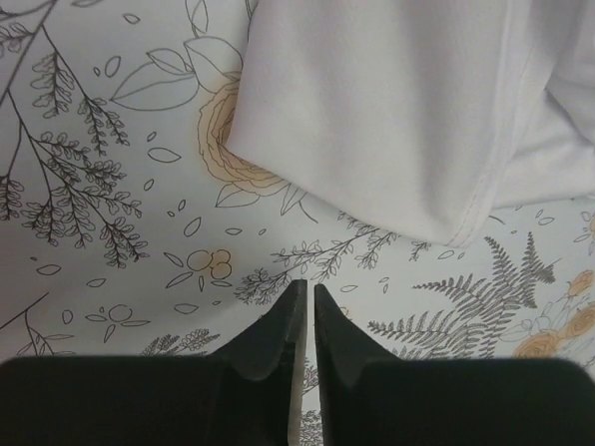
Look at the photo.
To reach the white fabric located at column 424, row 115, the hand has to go right.
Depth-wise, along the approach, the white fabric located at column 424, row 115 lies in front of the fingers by 3 centimeters.
